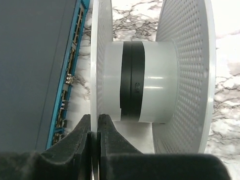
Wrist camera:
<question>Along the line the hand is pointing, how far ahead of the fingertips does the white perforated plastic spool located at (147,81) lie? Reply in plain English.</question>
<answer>Looking down the gripper's axis, the fingertips are behind the white perforated plastic spool located at (147,81) by 33 mm.</answer>
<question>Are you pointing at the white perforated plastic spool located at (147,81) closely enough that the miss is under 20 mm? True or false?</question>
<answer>false</answer>
